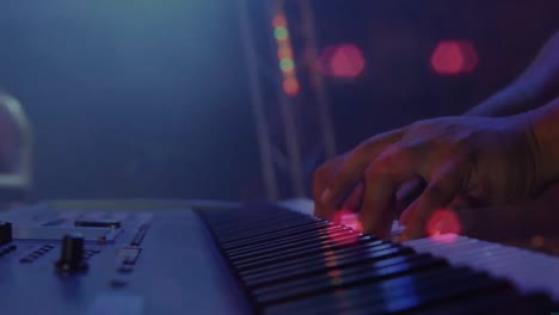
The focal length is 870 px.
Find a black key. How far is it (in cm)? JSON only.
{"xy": [343, 279], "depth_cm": 37.1}
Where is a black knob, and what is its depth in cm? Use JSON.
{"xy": [72, 254], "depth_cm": 41.8}
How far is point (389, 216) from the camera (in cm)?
49.7
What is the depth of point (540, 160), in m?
0.493
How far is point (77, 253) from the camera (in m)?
0.420
